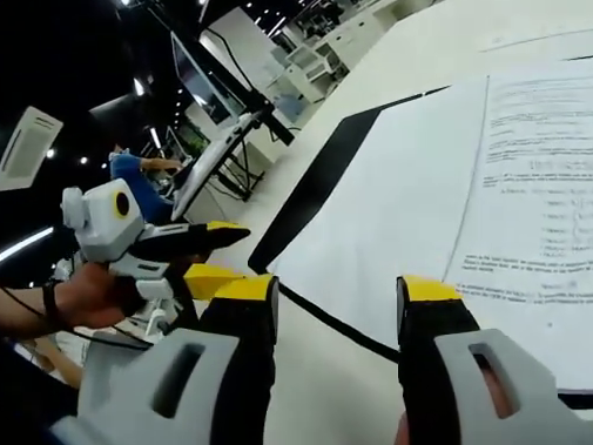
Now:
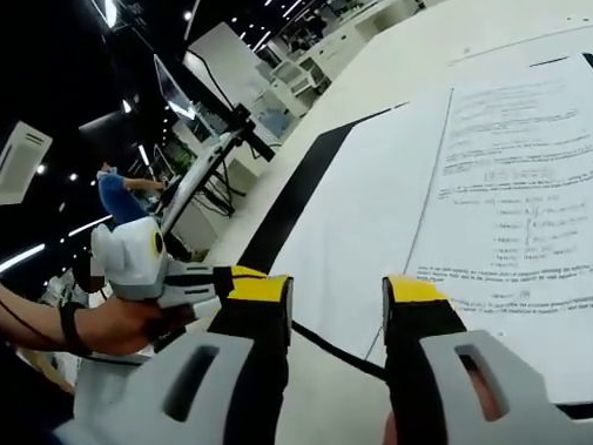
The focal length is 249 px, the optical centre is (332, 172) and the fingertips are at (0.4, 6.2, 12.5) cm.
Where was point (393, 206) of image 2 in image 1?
[433, 192]
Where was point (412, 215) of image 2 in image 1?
[456, 202]
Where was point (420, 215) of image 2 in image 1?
[465, 203]
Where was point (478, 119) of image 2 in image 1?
[519, 108]
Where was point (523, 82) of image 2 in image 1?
[560, 75]
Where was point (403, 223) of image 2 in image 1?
[446, 210]
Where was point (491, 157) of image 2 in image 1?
[535, 147]
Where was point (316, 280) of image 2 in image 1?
[346, 264]
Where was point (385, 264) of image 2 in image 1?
[426, 251]
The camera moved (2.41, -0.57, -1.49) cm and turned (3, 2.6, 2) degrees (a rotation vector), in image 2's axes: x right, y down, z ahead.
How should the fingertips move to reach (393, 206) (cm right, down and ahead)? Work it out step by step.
In image 1: (433, 192)
Lens distortion: too large to triangulate
Depth by eye: about 21.7 cm
Right of the camera: about 5.5 cm
Down from the camera: about 3.0 cm
From the fingertips = (right, down, depth) - fingertips = (5.5, 3.0, 21.7) - (0.4, 6.2, 12.5) = (5.1, -3.2, 9.2) cm
Would the fingertips close on that exact spot? no
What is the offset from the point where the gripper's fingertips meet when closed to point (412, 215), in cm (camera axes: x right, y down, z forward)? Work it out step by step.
In image 1: (456, 202)
Lens distortion: too large to triangulate
Depth by eye: about 19.3 cm
Right of the camera: about 6.6 cm
Down from the camera: about 3.5 cm
From the fingertips = (right, down, depth) - fingertips = (6.6, 3.5, 19.3) - (0.4, 6.2, 12.5) = (6.2, -2.7, 6.8) cm
Would the fingertips close on that exact spot? no
